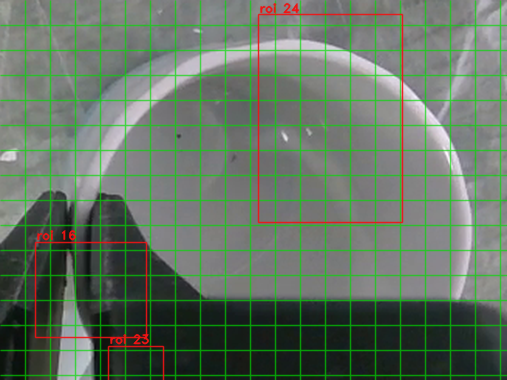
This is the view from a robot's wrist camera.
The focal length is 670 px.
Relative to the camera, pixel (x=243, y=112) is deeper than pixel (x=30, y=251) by 10.7cm.
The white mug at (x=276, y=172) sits 20.8cm from the camera.
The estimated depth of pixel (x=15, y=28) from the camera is 20.2cm.
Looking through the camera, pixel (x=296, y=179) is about 20.4cm away.
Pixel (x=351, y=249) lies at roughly 19.7cm from the camera.
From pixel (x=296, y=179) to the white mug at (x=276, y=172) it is 0.7cm.
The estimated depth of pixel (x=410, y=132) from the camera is 17.5cm.
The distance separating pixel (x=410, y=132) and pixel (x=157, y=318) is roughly 14.4cm.
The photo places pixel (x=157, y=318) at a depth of 4.0cm.
